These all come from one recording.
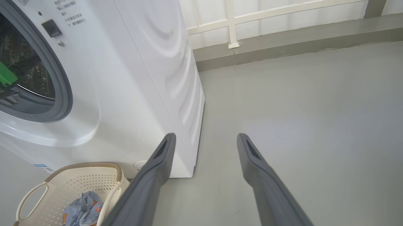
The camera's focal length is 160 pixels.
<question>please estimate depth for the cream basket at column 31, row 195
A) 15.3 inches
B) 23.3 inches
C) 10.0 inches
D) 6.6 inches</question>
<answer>A</answer>
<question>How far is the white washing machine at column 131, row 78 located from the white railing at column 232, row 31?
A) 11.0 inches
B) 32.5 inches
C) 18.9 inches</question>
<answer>B</answer>
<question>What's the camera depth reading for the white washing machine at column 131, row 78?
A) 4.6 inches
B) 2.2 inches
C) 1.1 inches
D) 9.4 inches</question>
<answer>D</answer>
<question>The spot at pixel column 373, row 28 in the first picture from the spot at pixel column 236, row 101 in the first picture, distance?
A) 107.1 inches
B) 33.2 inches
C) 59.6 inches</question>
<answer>B</answer>
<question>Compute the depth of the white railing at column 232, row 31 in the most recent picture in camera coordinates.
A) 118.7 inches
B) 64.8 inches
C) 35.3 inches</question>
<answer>C</answer>
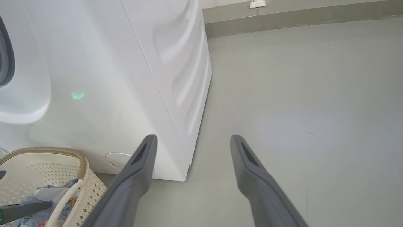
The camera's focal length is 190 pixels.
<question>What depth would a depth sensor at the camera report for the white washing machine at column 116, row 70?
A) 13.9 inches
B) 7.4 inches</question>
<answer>B</answer>
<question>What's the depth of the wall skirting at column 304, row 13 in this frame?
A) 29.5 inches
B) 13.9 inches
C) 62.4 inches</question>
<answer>A</answer>
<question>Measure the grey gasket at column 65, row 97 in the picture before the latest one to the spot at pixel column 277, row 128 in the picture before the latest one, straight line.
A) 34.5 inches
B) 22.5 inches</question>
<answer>B</answer>
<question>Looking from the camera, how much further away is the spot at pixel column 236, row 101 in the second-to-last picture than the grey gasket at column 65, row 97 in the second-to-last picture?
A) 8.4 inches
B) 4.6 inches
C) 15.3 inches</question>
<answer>C</answer>
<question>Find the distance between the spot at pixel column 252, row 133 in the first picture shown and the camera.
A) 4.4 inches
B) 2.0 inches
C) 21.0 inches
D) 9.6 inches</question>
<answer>C</answer>
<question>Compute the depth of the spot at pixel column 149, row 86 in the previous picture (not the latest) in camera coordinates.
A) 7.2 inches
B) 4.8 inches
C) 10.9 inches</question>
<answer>C</answer>
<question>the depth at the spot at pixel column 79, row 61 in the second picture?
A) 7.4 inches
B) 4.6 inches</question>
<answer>A</answer>
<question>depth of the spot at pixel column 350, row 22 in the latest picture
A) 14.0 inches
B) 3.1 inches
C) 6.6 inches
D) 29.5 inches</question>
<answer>D</answer>
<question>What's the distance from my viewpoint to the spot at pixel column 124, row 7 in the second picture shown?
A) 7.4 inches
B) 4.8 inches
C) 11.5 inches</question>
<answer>A</answer>
